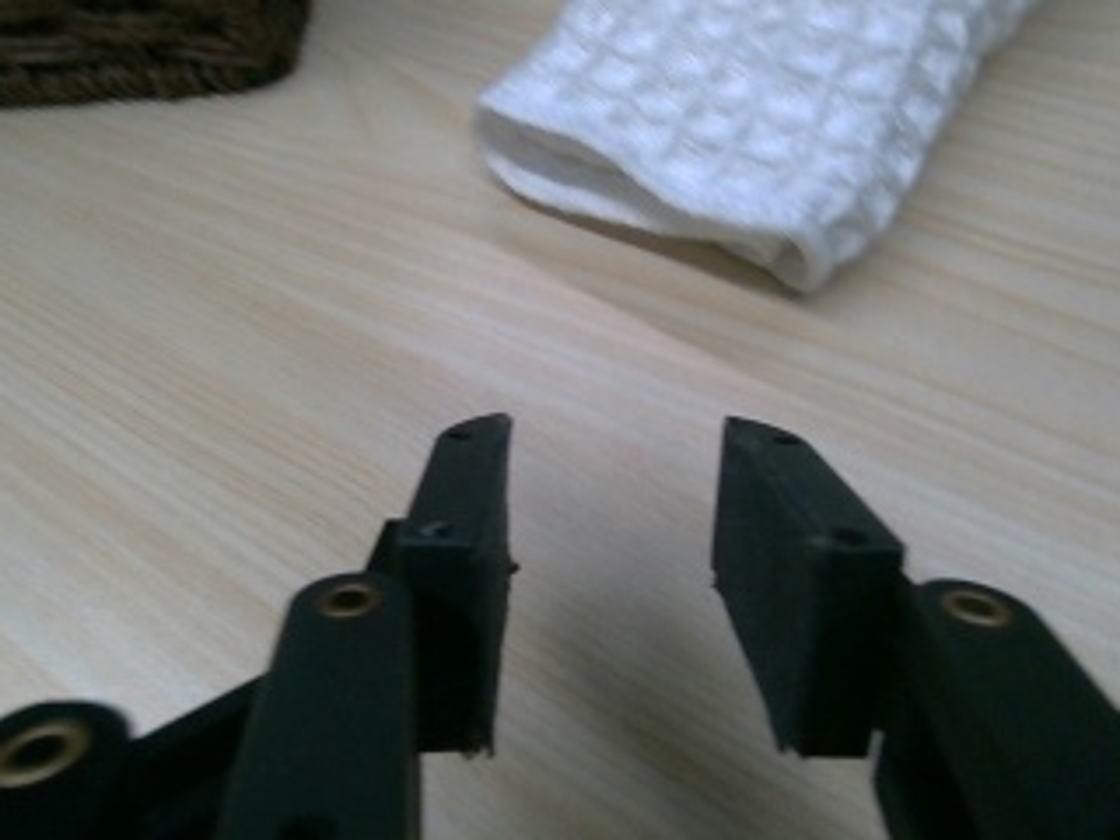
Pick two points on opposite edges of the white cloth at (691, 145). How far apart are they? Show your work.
Actual size ≈ 8.9 cm
Opposite edges: (481, 145), (929, 145)
Size in the image = 929 - 481 = 448 px
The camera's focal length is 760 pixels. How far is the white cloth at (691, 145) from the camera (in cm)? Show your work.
Distance from the camera = focal length × actual size / size in the image = 760 × 8.9 / 448 = 15.1 cm
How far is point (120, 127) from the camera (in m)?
0.193
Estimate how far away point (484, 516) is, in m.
0.073
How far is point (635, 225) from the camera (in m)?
0.153
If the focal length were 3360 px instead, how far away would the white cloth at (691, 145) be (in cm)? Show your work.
Distance from the camera = focal length × actual size / size in the image = 3360 × 8.9 / 448 = 66.8 cm
